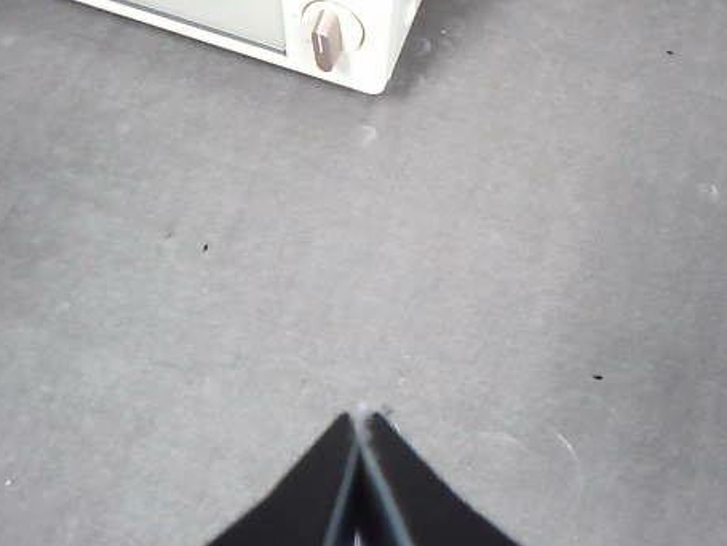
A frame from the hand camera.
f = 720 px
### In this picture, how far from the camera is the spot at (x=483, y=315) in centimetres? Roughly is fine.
~44 cm

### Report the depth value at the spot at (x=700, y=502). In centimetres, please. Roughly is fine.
~40 cm

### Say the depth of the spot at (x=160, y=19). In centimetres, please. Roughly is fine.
~46 cm

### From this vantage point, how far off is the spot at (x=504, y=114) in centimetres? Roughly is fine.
~49 cm

